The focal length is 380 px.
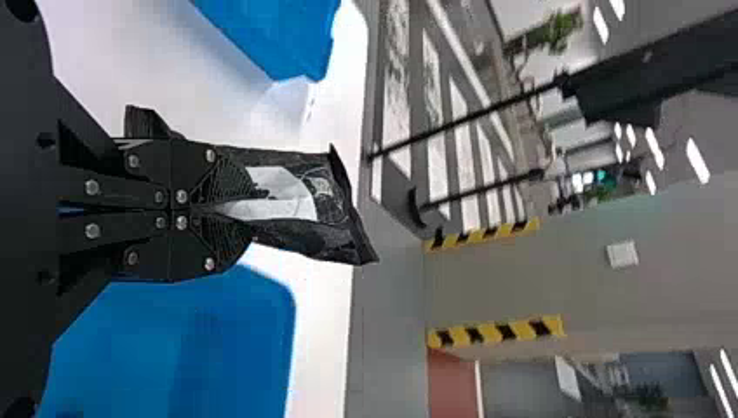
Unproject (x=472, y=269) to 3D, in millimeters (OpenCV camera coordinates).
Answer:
(623, 395, 2413)

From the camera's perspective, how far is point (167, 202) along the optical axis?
0.16m

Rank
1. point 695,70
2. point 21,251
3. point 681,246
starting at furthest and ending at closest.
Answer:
1. point 681,246
2. point 695,70
3. point 21,251

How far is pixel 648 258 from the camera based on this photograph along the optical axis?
1.90m

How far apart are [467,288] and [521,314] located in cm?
36.5

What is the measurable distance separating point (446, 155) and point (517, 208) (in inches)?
125.25

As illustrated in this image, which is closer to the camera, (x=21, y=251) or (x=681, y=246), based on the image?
(x=21, y=251)

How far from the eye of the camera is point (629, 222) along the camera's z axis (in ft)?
6.66

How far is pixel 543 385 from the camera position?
462.2 centimetres

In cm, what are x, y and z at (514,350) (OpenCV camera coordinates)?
(88.6, 91.4, 239.2)

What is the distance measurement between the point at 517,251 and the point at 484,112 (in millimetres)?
887

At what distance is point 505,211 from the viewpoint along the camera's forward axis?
5497mm

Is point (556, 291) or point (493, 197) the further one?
point (493, 197)

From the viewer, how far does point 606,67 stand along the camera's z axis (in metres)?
1.69

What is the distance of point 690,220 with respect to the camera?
1.88m

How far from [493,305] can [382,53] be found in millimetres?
2093

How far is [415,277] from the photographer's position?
96.89 inches
